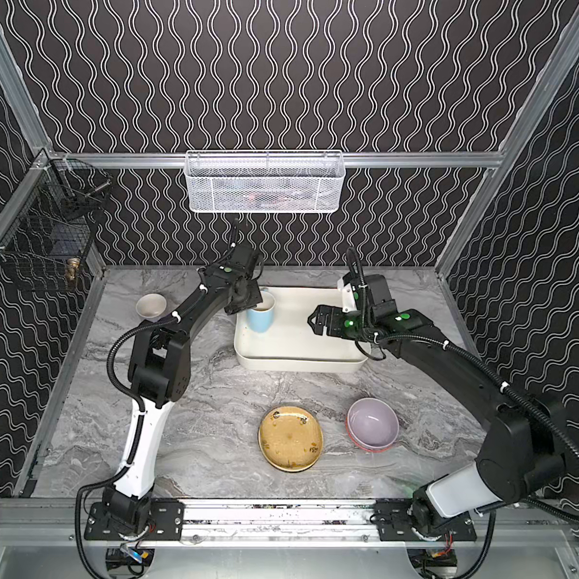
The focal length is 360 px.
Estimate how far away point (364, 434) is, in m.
0.819
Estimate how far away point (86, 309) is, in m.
1.174
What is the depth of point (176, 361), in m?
0.581
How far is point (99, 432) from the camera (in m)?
0.882
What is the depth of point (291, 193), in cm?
97.3
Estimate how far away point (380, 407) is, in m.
0.838
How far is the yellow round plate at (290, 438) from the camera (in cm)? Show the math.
Edges: (263, 456), (318, 421)
Actual size ≈ 15.2 cm
Size in the image = √((318 - 263)² + (456 - 421)²) = 65 px
Distance from the camera = focal length × actual size / size in the image = 360 × 15.2 / 65 = 84.2 cm
